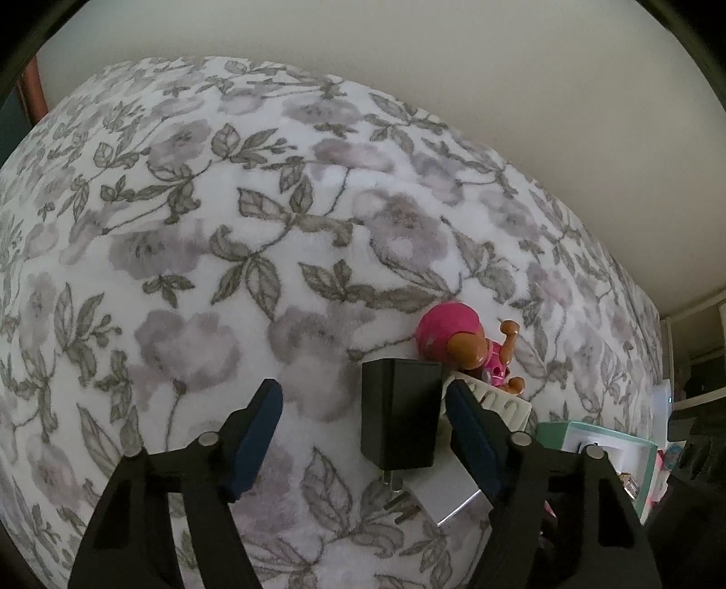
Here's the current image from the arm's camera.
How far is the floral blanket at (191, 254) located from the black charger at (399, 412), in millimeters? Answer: The distance is about 145 mm.
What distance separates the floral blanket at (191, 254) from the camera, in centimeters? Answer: Maybe 14 cm.
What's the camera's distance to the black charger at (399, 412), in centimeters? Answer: I'd estimate 11 cm.
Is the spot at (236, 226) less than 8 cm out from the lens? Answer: no
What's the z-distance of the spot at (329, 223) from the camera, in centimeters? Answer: Its depth is about 17 cm.
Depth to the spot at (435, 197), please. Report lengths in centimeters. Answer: Close to 21 cm.
